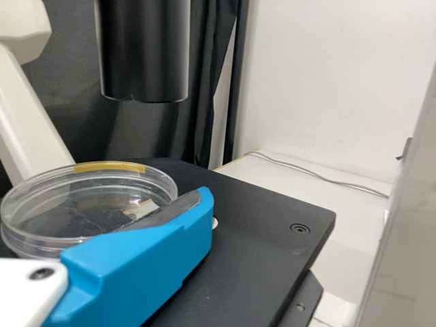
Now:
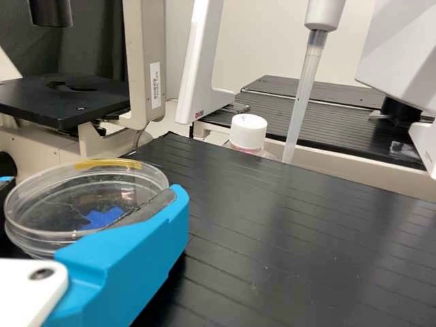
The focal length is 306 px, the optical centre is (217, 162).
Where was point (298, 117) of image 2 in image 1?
out of view
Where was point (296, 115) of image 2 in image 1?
out of view
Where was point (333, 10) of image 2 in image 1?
out of view
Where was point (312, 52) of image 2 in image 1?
out of view
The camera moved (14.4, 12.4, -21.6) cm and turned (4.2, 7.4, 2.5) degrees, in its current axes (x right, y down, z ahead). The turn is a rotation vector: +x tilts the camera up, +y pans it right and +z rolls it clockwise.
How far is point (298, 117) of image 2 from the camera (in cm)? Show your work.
Same point in image 1: out of view, so can't triangulate
Estimated depth ≈ 31.6 cm
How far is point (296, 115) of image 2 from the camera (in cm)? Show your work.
Same point in image 1: out of view, so can't triangulate
Estimated depth ≈ 31.6 cm
